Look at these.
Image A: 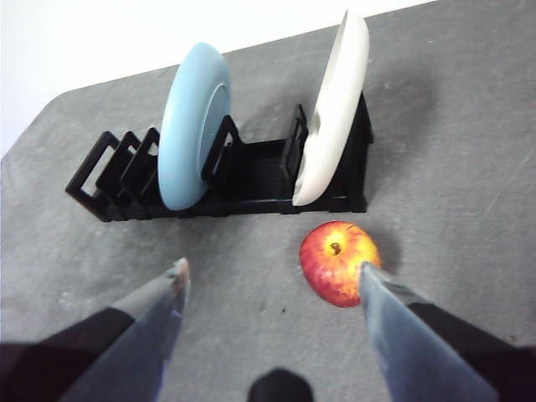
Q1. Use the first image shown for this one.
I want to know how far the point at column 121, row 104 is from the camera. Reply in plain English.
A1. The camera is 0.799 m from the point at column 121, row 104.

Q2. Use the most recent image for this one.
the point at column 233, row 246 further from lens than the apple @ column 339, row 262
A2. yes

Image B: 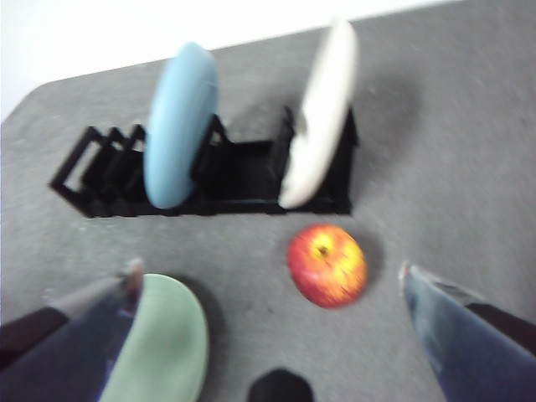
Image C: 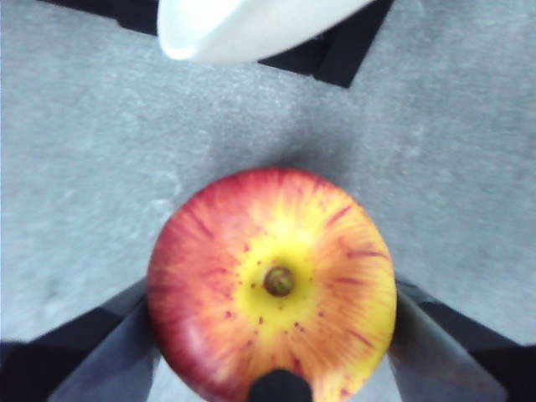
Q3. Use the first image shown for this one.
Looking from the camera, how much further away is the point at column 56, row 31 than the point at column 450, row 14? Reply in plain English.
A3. Around 0.242 m, I think.

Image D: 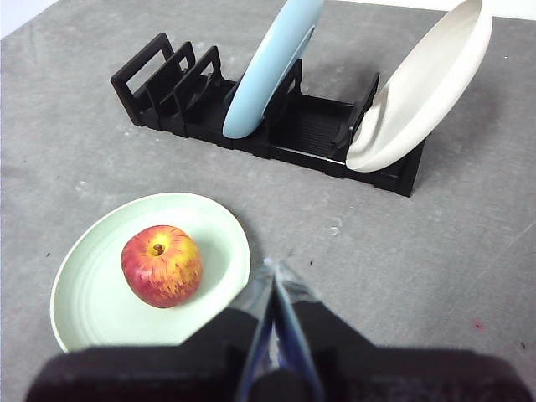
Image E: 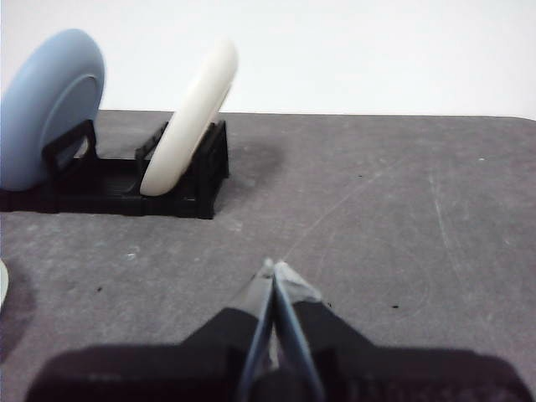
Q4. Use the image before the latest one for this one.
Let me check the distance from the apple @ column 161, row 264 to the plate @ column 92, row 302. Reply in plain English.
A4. About 0.110 m.

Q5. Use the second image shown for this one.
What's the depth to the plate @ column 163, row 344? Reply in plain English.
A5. 0.400 m, roughly.

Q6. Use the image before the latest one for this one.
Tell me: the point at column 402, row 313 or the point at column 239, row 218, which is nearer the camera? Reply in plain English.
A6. The point at column 402, row 313, it seems.

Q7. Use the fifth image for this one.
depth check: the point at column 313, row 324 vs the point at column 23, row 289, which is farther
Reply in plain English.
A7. The point at column 23, row 289 lies farther out.

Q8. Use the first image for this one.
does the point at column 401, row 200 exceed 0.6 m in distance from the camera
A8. no

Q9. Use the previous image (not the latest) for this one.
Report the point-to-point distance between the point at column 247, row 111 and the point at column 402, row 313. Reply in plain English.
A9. Roughly 0.244 m in a straight line.

